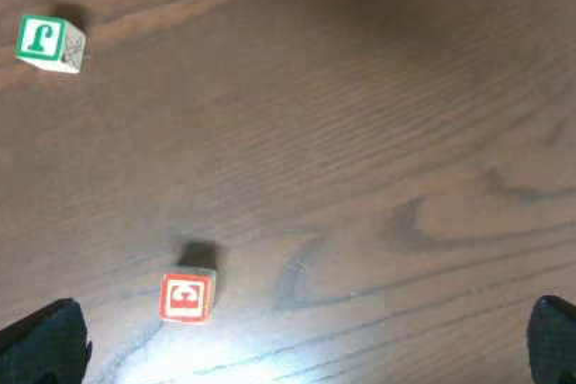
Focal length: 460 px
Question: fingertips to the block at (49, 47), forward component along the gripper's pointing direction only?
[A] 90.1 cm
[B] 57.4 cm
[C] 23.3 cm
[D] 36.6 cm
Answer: [C] 23.3 cm

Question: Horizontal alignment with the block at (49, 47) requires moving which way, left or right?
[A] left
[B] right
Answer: [A] left

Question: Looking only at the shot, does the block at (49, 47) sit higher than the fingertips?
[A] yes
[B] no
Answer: [A] yes

